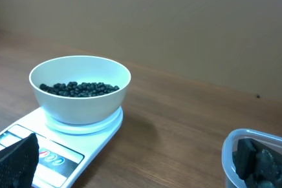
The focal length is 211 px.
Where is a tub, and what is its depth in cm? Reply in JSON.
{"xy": [229, 157], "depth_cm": 26.0}
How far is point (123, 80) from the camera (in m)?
0.40
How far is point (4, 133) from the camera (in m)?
0.33
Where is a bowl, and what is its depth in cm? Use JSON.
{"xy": [81, 109], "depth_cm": 30.1}
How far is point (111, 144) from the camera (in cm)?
35.7
